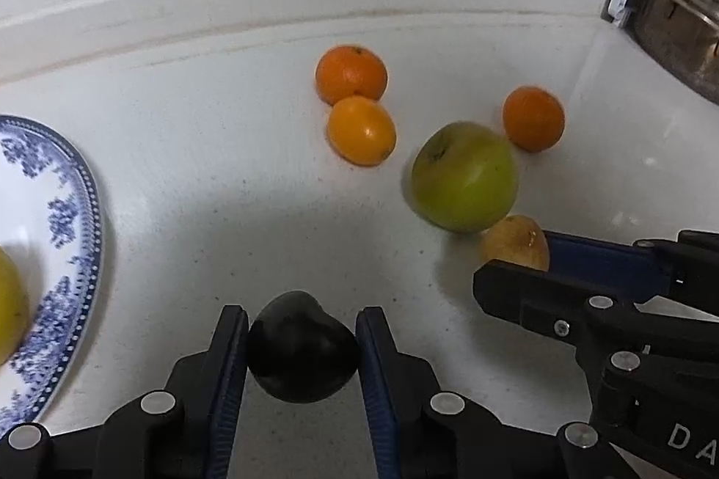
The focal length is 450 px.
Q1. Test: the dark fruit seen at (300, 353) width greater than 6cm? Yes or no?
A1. no

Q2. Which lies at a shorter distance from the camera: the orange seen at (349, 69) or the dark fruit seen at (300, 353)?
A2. The dark fruit, it seems.

